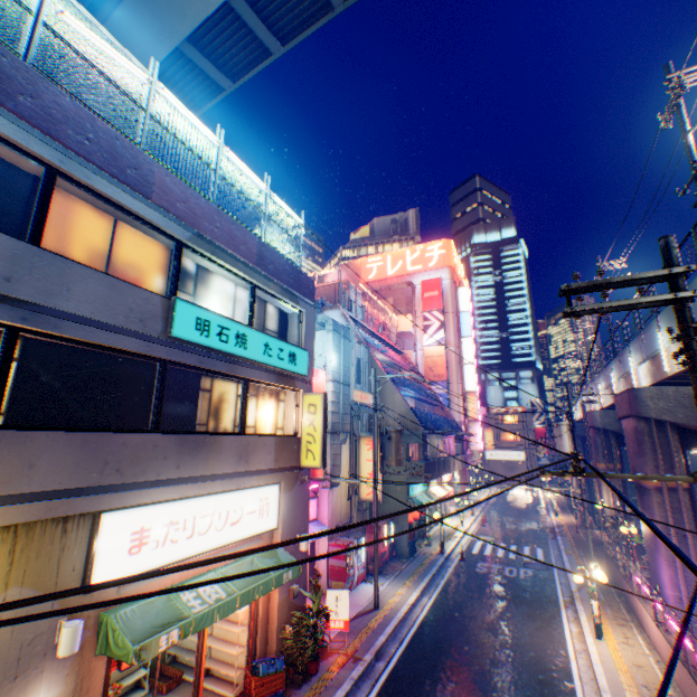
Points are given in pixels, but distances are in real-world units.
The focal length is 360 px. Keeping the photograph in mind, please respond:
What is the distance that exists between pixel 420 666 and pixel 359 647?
1976mm

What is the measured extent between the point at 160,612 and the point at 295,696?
5308 millimetres

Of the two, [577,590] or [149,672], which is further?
[577,590]

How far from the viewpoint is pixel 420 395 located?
31.2 metres

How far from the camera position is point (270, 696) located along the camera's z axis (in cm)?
916

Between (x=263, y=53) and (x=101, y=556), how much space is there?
2129 cm

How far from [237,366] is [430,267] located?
4206 cm

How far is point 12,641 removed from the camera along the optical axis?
538cm

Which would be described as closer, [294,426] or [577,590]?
[294,426]

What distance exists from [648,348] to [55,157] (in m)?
21.8

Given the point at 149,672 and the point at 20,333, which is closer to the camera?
the point at 20,333

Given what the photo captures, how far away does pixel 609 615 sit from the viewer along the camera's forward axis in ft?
46.6

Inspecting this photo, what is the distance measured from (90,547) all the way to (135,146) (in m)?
8.24

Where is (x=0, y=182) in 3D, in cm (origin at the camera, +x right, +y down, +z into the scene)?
(-601, -286, 615)

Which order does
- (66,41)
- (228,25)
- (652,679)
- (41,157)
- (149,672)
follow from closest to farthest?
(41,157)
(66,41)
(149,672)
(652,679)
(228,25)

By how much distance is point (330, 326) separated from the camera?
60.2 feet

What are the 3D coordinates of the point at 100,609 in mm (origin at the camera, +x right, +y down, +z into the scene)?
(-4551, 4775, 6493)

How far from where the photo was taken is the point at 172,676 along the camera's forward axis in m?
10.2

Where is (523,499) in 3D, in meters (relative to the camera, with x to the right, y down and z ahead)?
(21.42, 18.58, 44.09)

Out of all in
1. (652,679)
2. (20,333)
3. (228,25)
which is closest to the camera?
(20,333)

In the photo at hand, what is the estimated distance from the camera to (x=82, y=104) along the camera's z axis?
6.97 m

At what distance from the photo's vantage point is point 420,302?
4761cm

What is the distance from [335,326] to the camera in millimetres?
18579
